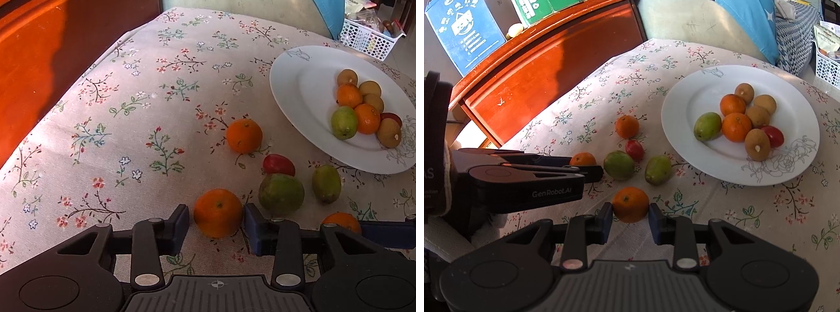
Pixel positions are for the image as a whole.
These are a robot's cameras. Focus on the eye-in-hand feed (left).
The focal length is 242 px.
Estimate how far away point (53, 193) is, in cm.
17.2
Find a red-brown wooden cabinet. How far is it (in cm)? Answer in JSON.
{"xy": [57, 58], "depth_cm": 22.7}
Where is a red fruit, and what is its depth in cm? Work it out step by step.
Location: (278, 165)
Endpoints: (262, 163), (294, 166)
Span in the image = sqrt((294 - 262)**2 + (166 - 163)**2) = 32 px
True span ~ 2.6 cm
Depth = focal length * true span / span in the image = 242 * 2.6 / 32 = 19.7 cm
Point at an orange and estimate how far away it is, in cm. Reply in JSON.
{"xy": [218, 213], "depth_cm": 14.5}
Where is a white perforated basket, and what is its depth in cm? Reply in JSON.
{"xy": [369, 39], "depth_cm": 96.4}
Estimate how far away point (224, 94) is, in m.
0.251
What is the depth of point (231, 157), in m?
0.206
